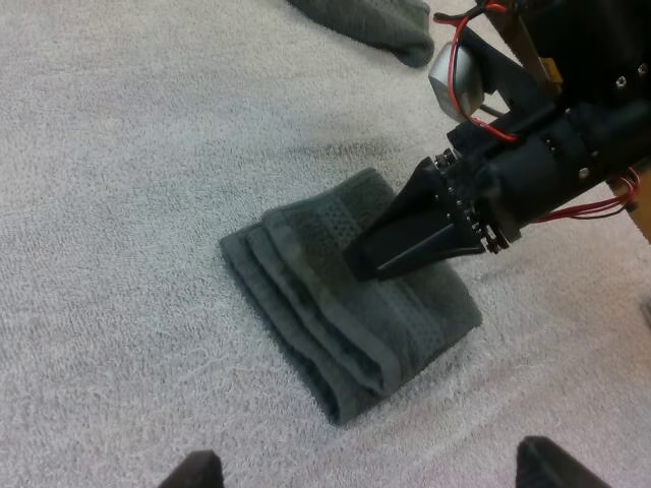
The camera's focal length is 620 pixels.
- Please report how much more distance separates the camera from the spot at (324, 62) than from the spot at (614, 84).
- I'd say 221mm.
- Could you tell me how far apart the spot at (56, 49) and the spot at (112, 143) really are?
- Around 72mm, point to point.
- I want to know how far the spot at (489, 29) is from the camera.
- The spot at (489, 29) sits about 627mm away.
- Checking: how far is the spot at (56, 49) from my camera right now?
- I'd estimate 383mm.
- For this image, determine the depth of the spot at (152, 45).
- 420mm.
- Judge whether the spot at (112, 143) lies more than 600mm away from the camera. Write 1 for yes and 0 for no.
- 0
